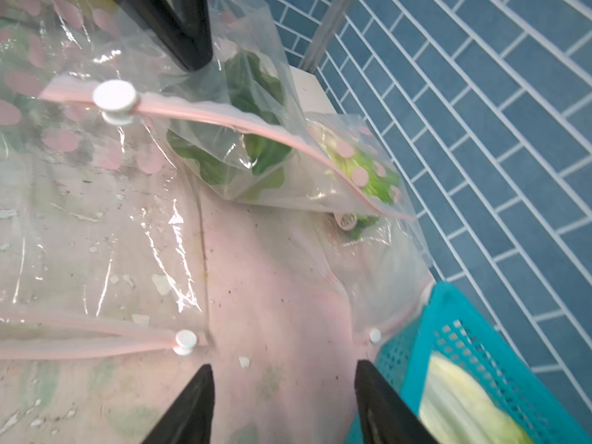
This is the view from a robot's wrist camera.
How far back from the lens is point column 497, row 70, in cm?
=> About 42.0 centimetres from the camera.
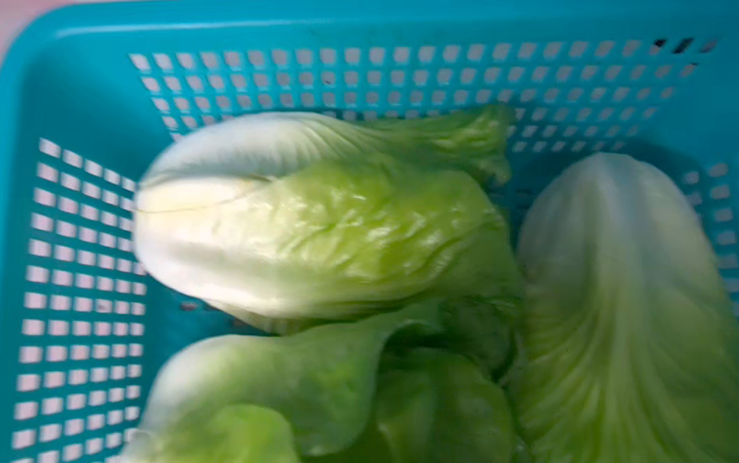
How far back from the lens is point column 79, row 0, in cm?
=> About 30.1 centimetres from the camera.
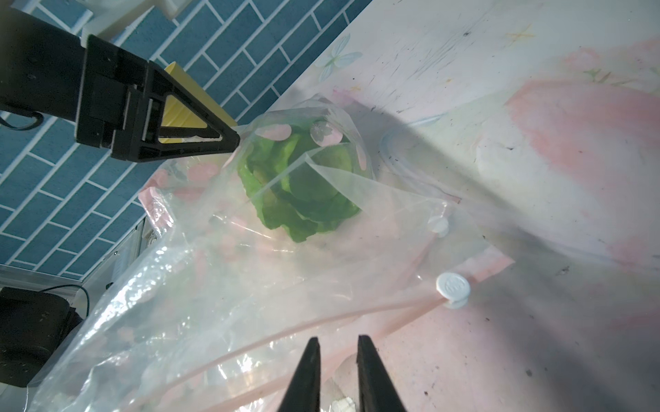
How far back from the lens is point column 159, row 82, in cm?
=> About 16.3 centimetres from the camera.
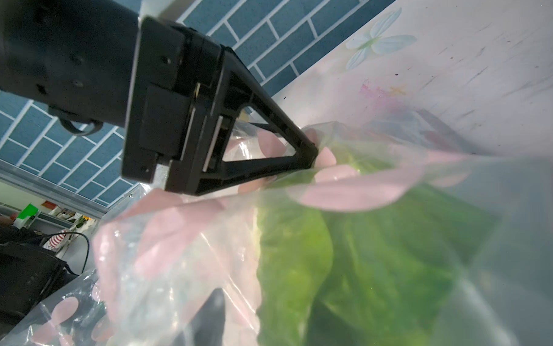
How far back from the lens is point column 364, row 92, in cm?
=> About 25.8 centimetres from the camera.
